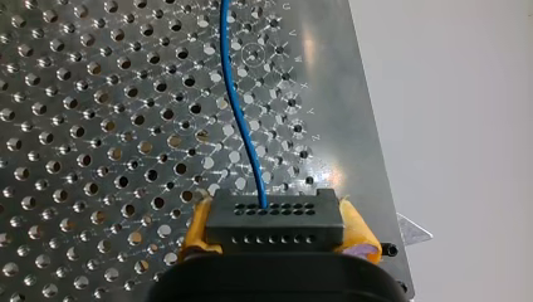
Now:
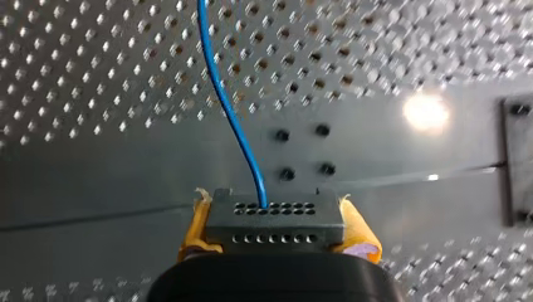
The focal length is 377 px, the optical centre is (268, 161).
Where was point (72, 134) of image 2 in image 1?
out of view
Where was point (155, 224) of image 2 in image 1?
out of view
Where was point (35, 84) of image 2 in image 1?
out of view
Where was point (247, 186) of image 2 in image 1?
out of view
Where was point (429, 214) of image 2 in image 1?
out of view
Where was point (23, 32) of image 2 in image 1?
out of view
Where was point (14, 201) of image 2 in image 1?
out of view
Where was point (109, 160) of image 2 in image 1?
out of view
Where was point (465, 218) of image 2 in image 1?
out of view
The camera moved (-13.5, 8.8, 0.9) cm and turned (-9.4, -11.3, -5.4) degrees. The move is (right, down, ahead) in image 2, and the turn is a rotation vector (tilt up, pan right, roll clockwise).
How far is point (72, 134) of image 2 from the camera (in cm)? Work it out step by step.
Match in image 1: out of view, so can't triangulate
Depth by eye ≈ 29.0 cm
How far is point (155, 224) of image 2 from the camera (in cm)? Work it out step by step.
Match in image 1: out of view, so can't triangulate
Depth by eye ≈ 29.8 cm
